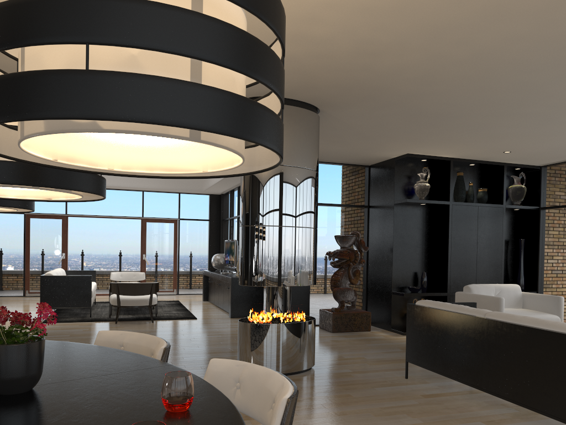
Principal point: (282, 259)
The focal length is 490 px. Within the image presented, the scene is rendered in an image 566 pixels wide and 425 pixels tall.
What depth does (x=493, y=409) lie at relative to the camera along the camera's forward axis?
155 inches

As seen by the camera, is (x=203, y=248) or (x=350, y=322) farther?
(x=203, y=248)

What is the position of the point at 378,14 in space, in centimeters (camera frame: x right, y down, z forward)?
(60, -153, 305)

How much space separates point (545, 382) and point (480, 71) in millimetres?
2457

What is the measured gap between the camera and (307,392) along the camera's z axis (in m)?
4.33

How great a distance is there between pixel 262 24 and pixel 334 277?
494 cm

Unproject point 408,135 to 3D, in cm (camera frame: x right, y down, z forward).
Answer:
(159, -157, 621)

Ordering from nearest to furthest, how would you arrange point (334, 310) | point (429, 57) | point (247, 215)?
point (429, 57)
point (247, 215)
point (334, 310)

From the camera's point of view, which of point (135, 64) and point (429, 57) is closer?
point (135, 64)

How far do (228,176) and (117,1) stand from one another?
0.52 m

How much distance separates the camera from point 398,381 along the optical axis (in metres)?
4.75

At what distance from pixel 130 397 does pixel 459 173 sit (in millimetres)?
7288

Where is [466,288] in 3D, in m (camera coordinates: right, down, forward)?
(2.40, 0.37, 6.37)

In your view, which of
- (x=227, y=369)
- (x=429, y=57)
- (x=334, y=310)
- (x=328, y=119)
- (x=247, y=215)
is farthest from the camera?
(x=334, y=310)

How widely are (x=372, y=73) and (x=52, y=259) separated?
10354 millimetres

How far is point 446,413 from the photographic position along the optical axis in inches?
151

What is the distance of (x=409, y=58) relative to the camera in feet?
12.2

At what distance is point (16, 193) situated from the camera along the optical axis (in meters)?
1.60

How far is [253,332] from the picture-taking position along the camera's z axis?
4777 millimetres

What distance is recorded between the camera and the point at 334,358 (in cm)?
568

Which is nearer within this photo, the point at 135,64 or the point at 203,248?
the point at 135,64

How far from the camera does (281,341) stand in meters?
4.81

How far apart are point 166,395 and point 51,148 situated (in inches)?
32.6
